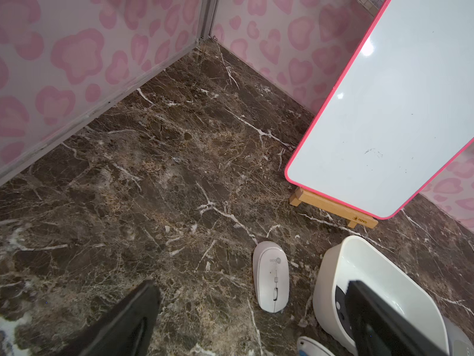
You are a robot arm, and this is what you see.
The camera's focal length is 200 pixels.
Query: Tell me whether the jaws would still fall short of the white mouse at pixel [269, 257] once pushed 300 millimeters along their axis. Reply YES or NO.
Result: NO
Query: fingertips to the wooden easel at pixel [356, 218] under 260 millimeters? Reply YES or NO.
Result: NO
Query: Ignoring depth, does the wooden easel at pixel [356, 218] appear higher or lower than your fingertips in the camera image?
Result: higher
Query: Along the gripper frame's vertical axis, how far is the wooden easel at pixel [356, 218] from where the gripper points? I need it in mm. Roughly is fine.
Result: 162 down
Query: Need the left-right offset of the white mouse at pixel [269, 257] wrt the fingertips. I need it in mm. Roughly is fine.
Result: 27 to the right
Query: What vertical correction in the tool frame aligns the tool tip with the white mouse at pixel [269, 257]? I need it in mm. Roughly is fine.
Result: 161 down
